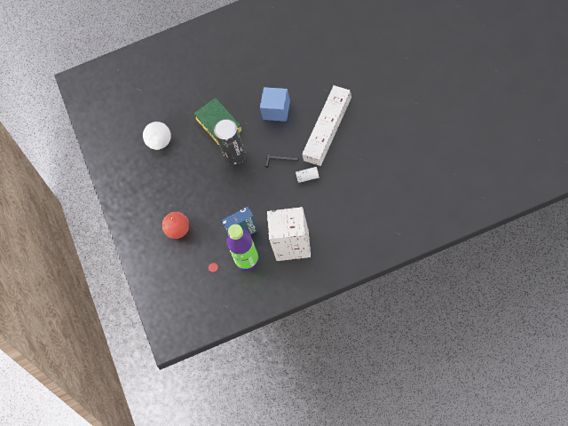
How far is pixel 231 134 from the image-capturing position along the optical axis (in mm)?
2360

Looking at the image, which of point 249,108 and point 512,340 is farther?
point 512,340

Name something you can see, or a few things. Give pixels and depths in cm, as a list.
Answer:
- bottle [242,248]: 225.1 cm
- box [241,220]: 232.1 cm

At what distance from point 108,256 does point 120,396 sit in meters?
0.464

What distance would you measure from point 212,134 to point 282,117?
17.3cm

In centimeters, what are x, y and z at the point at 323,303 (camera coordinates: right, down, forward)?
(11.2, 25.8, 295.0)

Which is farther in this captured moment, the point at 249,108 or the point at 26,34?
the point at 26,34

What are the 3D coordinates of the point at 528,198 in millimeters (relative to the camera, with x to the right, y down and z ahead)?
(552, -33, 2344)

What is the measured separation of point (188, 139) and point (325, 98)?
347 mm

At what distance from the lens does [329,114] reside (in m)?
2.464

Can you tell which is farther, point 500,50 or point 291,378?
point 291,378

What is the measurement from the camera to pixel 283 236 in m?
2.243

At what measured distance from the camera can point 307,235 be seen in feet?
7.622

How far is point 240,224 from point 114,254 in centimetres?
87.9

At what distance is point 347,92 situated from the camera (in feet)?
8.149

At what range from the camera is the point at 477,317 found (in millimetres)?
2875

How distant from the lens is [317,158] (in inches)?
95.20

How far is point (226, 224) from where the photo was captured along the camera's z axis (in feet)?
7.614
